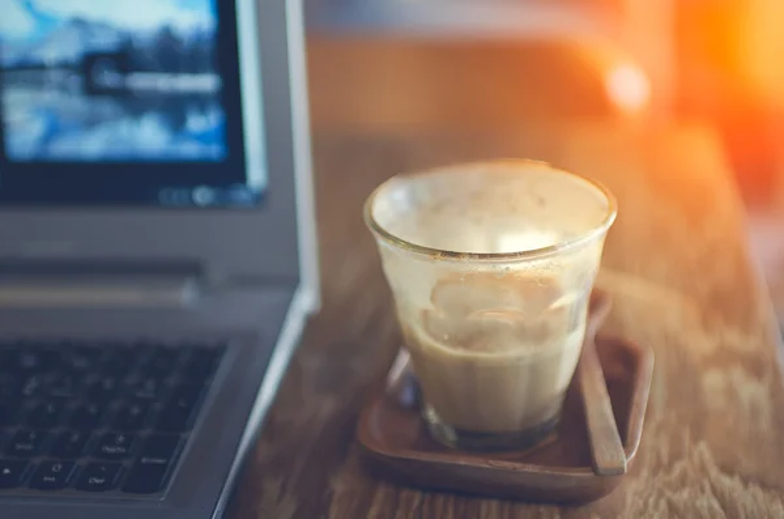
<question>From where this photo was taken, how far away is the wooden coaster?</question>
<answer>464 millimeters.</answer>
<question>Give the true size of the glass coffee cup along its longest axis.</question>
<answer>99 millimeters.</answer>
<question>how long the rim of glass is?</question>
<answer>85 millimeters.</answer>
<question>camera to the rim of glass distance pls</question>
<answer>448 millimeters.</answer>
